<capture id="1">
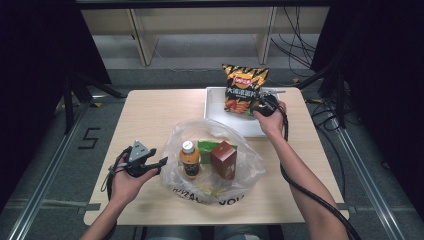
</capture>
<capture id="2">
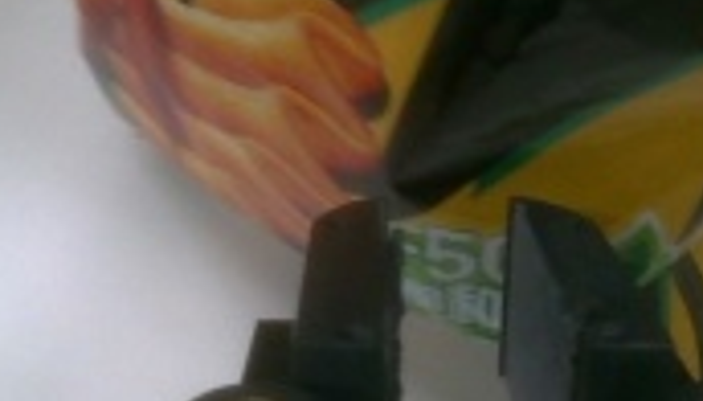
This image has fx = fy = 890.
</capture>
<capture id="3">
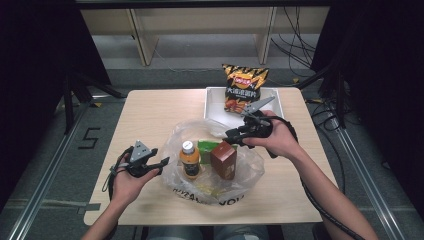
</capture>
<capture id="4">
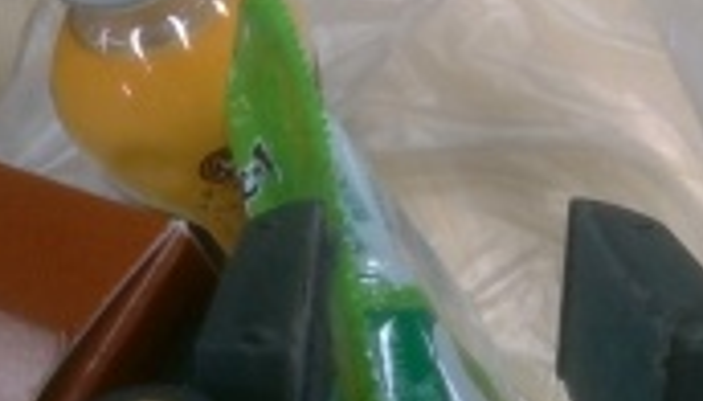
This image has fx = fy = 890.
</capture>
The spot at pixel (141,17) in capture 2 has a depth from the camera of 14.7 cm.
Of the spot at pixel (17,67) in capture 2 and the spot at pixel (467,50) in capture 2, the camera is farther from the spot at pixel (17,67) in capture 2.
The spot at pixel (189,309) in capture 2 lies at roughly 19.0 cm from the camera.
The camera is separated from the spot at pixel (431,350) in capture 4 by 14.3 cm.
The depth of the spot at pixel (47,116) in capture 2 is 22.6 cm.
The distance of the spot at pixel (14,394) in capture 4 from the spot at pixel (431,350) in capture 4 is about 7.8 cm.
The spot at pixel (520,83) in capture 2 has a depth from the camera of 10.8 cm.
